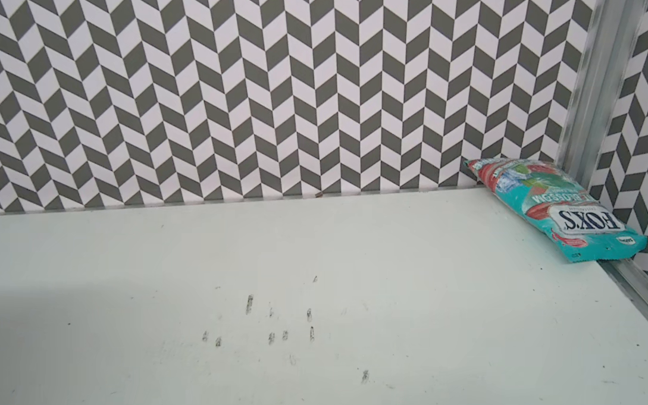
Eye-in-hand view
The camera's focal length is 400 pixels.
Question: From the camera's point of view, which is nearer: the teal candy packet located at (559, 210) or point (569, 112)?
[A] the teal candy packet located at (559, 210)
[B] point (569, 112)
Answer: [A]

Question: From the camera's point of view, which is nearer: point (121, 60) or point (288, 376)?
[A] point (288, 376)
[B] point (121, 60)
Answer: [A]

Question: From the camera's point of view, which is nearer: point (212, 16) or point (247, 143)?
[A] point (247, 143)
[B] point (212, 16)
Answer: [B]

Question: From the camera's point of view, which is nearer: point (397, 209) or point (642, 322)?
[A] point (397, 209)
[B] point (642, 322)
Answer: [B]

Question: Determine the distance from the teal candy packet located at (559, 210) to point (288, 376).
[A] 6.9 centimetres
[B] 14.4 centimetres
[C] 30.0 centimetres
Answer: [C]

Question: Point (642, 322) to point (247, 143), how far?
[A] 40.1 centimetres
[B] 19.7 centimetres
Answer: [A]

Question: What's the as-the-crow-flies distance from point (121, 60) to point (397, 209)?
[A] 33.3 centimetres
[B] 19.5 centimetres
Answer: [A]

